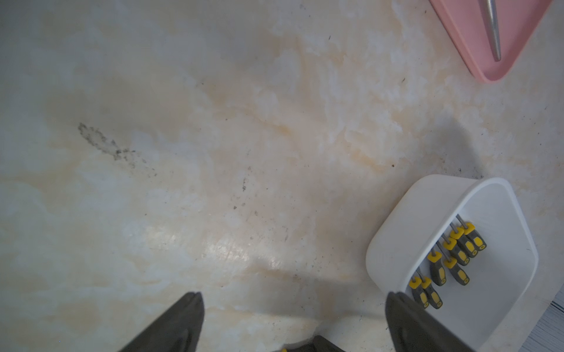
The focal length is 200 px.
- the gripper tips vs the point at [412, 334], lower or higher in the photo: higher
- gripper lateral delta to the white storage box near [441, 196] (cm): 14.8 right
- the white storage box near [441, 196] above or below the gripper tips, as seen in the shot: above
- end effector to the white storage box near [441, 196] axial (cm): 10.1
